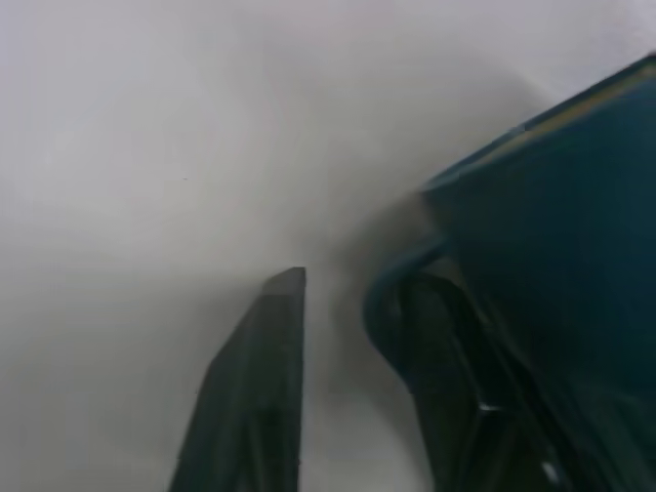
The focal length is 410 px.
the surface at (260, 263) distance from the surface at (513, 380):
60 millimeters
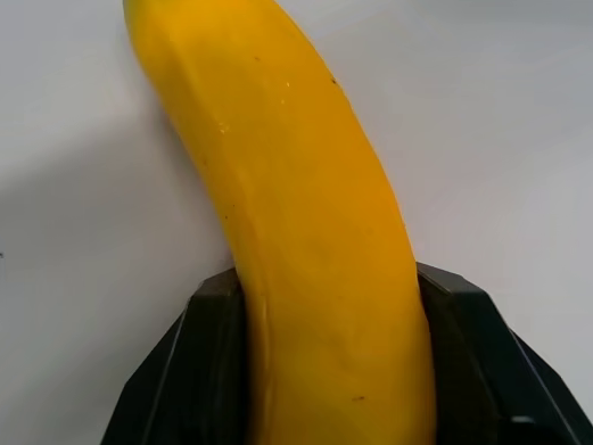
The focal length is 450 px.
the surface at (434, 326) distance from the surface at (203, 65):
62 millimeters
